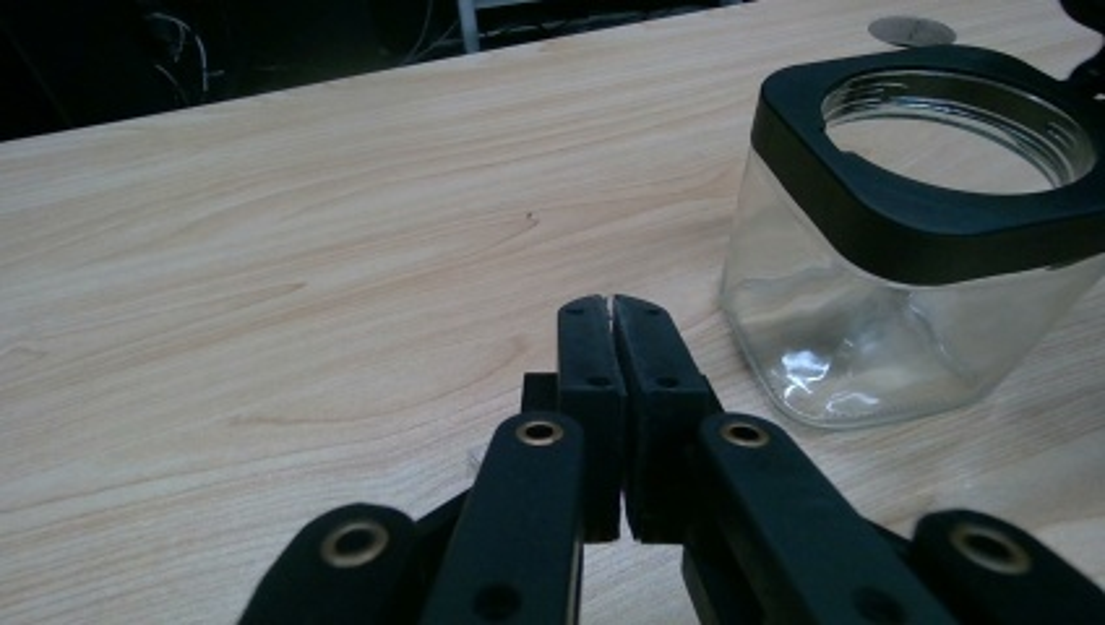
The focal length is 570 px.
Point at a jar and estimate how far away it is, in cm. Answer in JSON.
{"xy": [903, 279], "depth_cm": 11.9}
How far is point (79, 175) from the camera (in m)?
0.29
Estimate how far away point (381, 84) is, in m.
0.34
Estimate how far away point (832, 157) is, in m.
0.13
